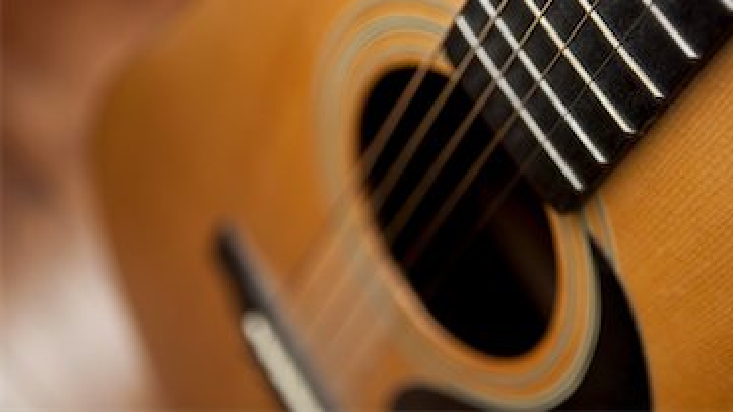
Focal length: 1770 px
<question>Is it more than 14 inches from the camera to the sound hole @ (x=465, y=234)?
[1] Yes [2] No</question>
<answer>1</answer>
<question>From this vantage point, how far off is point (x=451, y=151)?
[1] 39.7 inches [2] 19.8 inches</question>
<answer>2</answer>
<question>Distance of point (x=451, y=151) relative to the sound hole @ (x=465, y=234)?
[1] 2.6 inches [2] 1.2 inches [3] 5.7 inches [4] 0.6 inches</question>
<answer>2</answer>
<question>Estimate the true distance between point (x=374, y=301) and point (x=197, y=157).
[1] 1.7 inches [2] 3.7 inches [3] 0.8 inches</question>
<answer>2</answer>
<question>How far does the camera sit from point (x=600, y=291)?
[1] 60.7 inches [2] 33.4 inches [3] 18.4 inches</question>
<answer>3</answer>
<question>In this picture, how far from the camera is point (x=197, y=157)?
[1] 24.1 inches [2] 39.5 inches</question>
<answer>1</answer>
